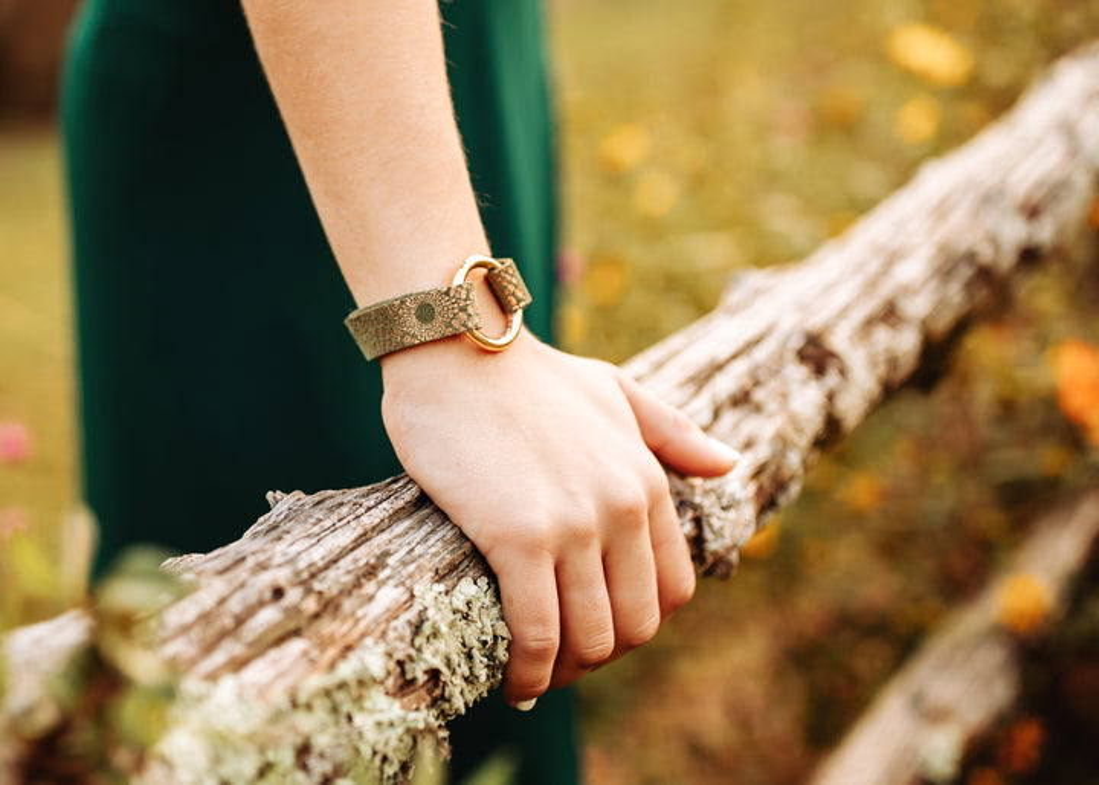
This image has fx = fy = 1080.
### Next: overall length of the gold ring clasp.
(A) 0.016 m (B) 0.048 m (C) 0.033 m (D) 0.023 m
C

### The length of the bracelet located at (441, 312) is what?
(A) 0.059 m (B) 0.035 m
A

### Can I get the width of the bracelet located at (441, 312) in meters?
0.016 m

